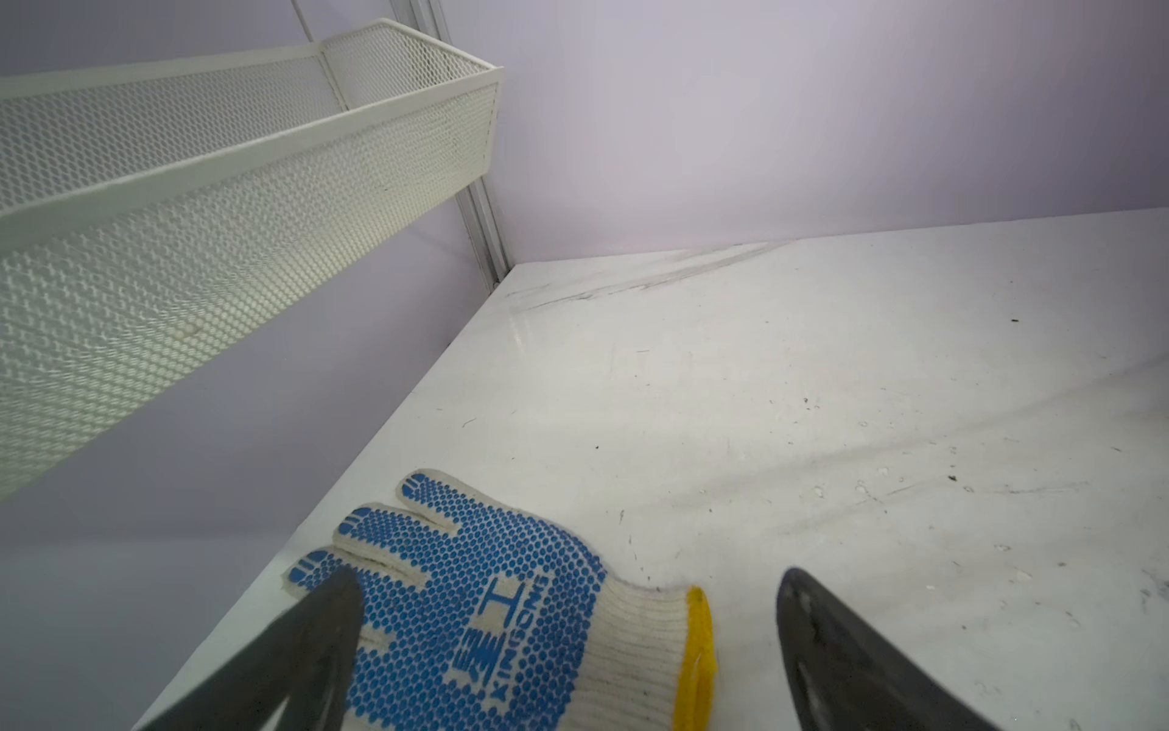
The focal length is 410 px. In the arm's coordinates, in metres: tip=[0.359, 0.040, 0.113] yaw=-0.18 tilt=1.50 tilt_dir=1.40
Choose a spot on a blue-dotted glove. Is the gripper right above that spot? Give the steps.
Blue-dotted glove: at (481, 602)
Where the gripper would land: below the image
Error right in the image ≈ -0.061 m
Error up in the image ≈ 0.055 m
Image right, in the arm's axes = (cos(yaw), sin(yaw)) = (cos(-0.18), sin(-0.18)) = (0.984, -0.179)
Image up, in the arm's axes = (-sin(yaw), cos(yaw)) = (0.179, 0.984)
Move = error right * image right + error up * image up = -0.061 * (0.984, -0.179) + 0.055 * (0.179, 0.984) = (-0.050, 0.065) m
Target = tip + move = (0.359, 0.040) + (-0.050, 0.065) = (0.309, 0.105) m
Distance to move = sqrt((-0.050)^2 + 0.065^2) = 0.082 m
Lined up (within 0.02 m)? 0.082 >= 0.02, so no
